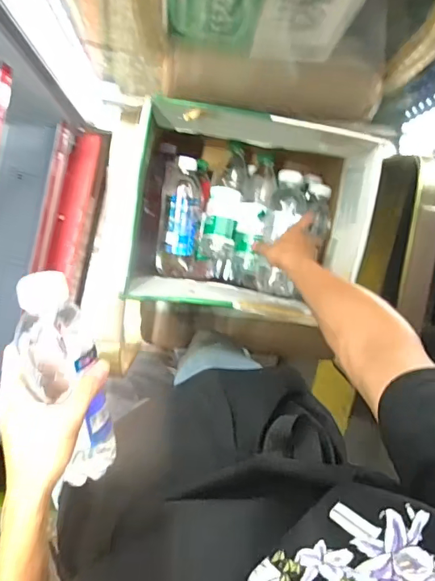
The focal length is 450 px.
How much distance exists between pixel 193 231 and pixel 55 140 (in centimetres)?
55.7

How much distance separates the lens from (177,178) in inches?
32.09

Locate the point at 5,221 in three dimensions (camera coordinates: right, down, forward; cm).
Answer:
(-54.3, -17.6, 115.3)

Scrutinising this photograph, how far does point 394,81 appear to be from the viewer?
1.01 m

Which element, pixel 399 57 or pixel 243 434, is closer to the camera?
pixel 243 434

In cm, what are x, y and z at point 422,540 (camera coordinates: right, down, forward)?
(9.8, 11.9, 21.4)

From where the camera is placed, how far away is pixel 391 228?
0.87m

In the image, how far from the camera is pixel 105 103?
43.99 inches

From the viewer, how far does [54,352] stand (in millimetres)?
401

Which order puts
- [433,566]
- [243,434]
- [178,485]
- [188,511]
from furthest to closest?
[243,434]
[178,485]
[188,511]
[433,566]

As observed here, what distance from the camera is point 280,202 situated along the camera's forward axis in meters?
0.80

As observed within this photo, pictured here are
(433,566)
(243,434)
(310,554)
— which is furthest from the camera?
(243,434)

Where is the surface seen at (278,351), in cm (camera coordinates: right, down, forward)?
(14.3, 14.3, 105.5)

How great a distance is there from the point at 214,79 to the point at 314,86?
28.4 cm

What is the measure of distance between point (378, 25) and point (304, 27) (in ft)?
0.99

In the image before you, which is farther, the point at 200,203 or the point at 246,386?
the point at 200,203

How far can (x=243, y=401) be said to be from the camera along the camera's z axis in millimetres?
483

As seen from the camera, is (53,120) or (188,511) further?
(53,120)

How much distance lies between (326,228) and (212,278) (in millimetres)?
247

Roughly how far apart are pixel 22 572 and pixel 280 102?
3.602 feet

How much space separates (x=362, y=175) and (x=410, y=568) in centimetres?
58.9

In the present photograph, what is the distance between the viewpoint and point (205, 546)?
288mm

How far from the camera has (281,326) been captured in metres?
1.03
